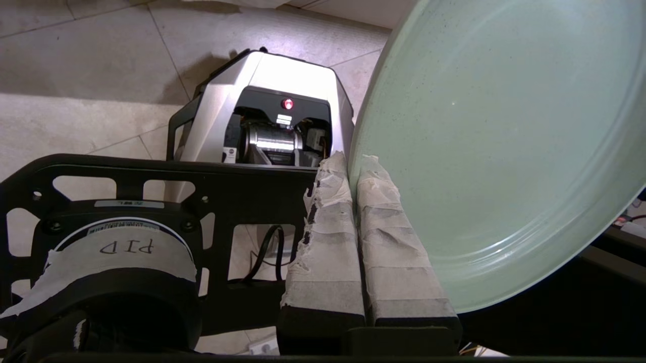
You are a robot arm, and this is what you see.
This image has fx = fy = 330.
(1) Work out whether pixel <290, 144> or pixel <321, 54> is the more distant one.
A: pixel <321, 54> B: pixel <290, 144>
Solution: A
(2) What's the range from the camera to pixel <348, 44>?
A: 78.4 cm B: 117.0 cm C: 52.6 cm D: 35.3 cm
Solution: B
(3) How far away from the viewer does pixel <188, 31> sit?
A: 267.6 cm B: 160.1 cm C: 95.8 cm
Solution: C
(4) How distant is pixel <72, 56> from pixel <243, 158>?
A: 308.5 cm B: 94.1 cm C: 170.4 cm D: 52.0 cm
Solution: D
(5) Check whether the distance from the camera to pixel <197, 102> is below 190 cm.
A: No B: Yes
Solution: B
